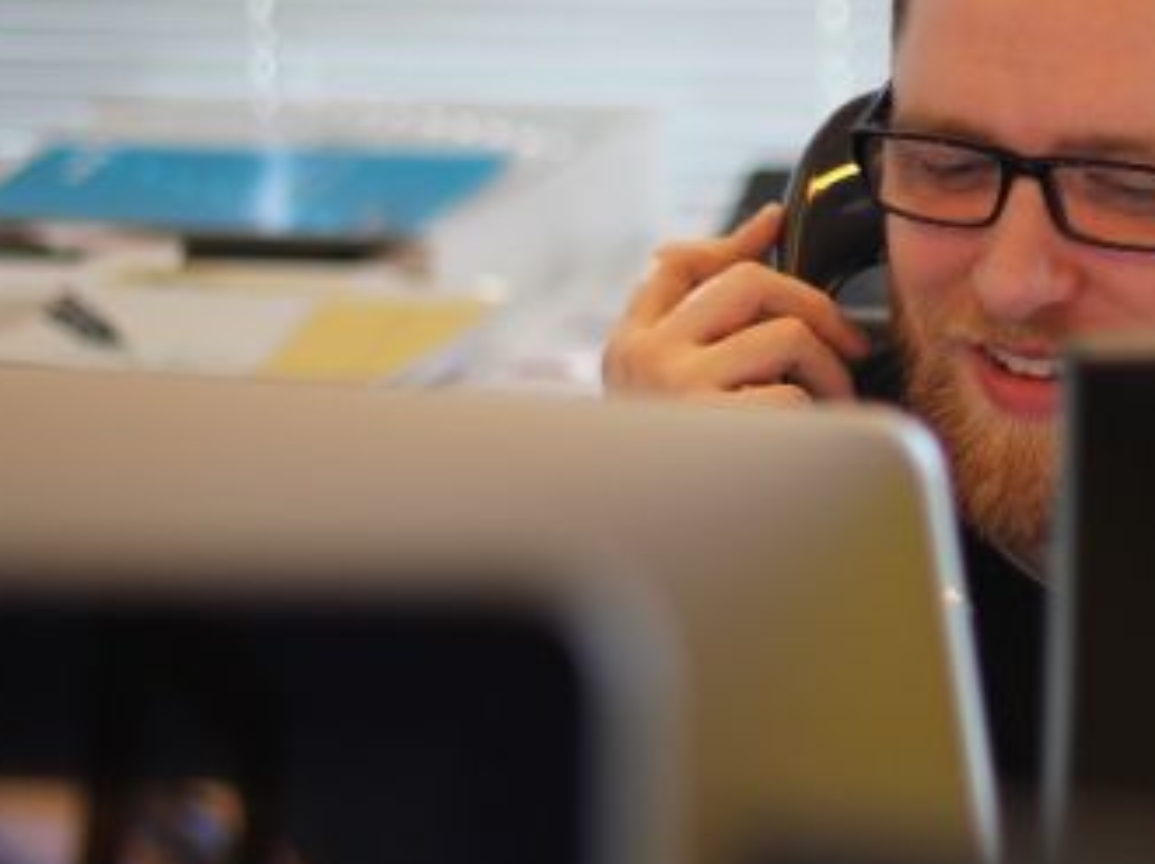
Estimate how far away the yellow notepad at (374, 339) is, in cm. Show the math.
Endpoints: (259, 369), (488, 307)
True size ≈ 9.8 cm
Size in pixels = √((488 - 259)² + (369 - 307)²) = 237 px
Focal length ≈ 7510 px
Distance = focal length × true size / size in pixels = 7510 × 9.8 / 237 = 310.5 cm
